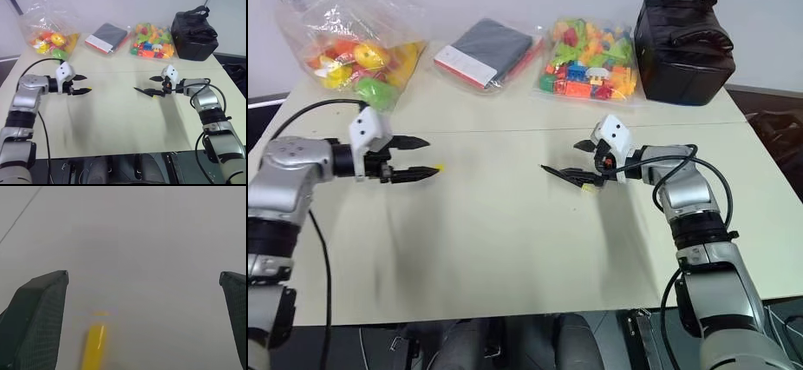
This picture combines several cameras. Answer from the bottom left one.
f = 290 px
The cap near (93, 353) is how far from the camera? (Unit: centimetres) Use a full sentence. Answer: The range from the camera to the cap near (93, 353) is 17.1cm.
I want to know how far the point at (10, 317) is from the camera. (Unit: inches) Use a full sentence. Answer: From the lens, the point at (10, 317) is about 2.7in away.
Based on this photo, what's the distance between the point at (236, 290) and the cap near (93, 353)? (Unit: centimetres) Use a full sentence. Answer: The direct distance between the point at (236, 290) and the cap near (93, 353) works out to 10.3cm.
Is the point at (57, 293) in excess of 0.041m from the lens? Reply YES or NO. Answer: YES
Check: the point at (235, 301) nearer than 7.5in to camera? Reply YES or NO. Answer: YES
